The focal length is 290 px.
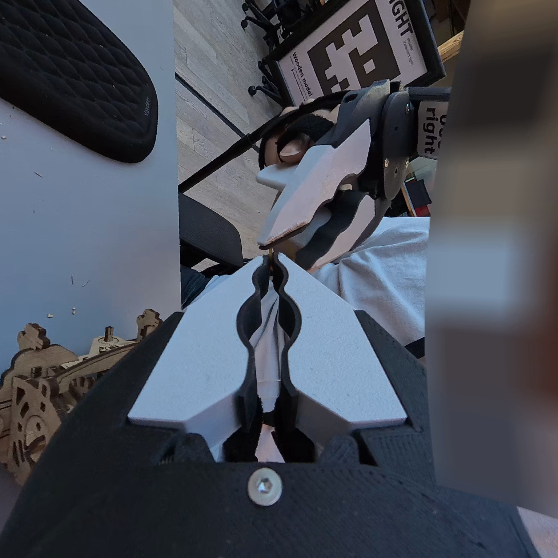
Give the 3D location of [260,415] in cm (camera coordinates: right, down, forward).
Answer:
(-1.6, 12.8, 27.2)

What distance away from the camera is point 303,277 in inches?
4.47

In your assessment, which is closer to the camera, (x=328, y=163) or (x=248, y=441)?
(x=328, y=163)

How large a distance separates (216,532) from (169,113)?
1.202ft

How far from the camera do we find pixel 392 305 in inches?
12.10

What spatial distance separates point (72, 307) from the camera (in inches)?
7.01

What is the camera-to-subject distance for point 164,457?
0.058 m

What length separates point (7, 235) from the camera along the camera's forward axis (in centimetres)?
16.2

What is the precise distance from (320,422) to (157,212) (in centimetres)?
24.4

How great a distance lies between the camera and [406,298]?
31.4 cm

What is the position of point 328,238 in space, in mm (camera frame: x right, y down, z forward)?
(31, -25, 183)

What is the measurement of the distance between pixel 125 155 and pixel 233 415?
245 millimetres

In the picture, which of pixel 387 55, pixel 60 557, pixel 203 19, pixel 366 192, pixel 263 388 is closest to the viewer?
pixel 60 557

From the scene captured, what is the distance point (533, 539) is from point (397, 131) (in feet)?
0.993

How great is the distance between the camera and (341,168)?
6.61 inches

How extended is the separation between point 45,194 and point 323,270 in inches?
11.37

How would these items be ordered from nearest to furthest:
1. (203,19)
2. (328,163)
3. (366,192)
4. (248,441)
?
(328,163) < (366,192) < (248,441) < (203,19)

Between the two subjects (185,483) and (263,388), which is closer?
(185,483)

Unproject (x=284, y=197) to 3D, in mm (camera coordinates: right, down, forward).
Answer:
(3, -42, 152)

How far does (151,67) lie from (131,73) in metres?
0.073

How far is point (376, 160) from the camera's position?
7.90 inches

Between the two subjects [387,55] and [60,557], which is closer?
[60,557]

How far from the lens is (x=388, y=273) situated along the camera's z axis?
34.1cm
